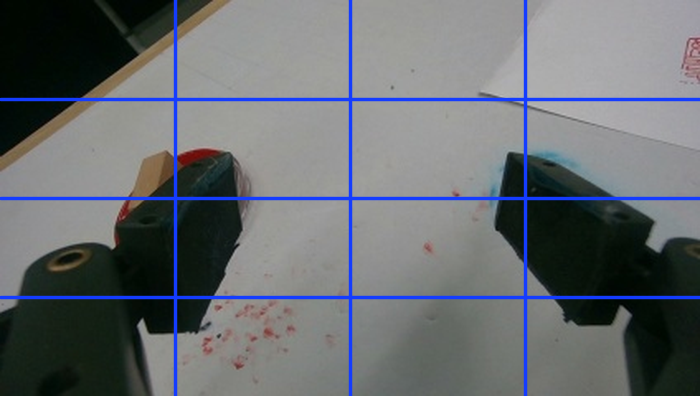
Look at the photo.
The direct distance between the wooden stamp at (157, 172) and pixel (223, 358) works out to 9.6 centimetres.
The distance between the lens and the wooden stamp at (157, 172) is 17.9 centimetres.
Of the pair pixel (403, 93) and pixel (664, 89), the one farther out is pixel (403, 93).
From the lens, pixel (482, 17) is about 23.1 centimetres away.
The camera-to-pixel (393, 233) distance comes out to 16.0 centimetres.
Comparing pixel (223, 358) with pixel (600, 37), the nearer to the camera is pixel (223, 358).
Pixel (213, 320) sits 16.3 centimetres from the camera.
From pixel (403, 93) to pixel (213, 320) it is 15.9 centimetres.
